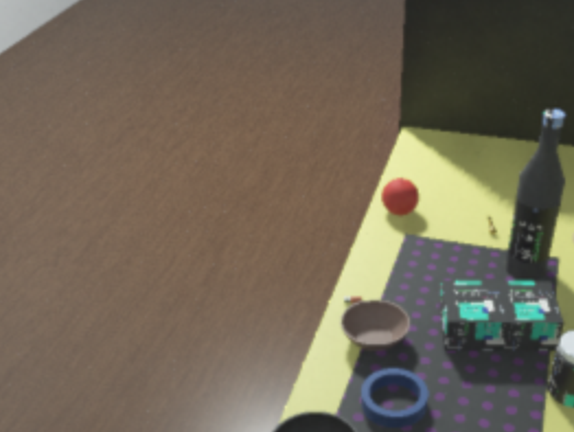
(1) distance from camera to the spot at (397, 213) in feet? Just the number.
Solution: 5
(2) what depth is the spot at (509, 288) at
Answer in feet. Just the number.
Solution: 4
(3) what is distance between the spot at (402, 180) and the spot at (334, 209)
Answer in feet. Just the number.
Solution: 4
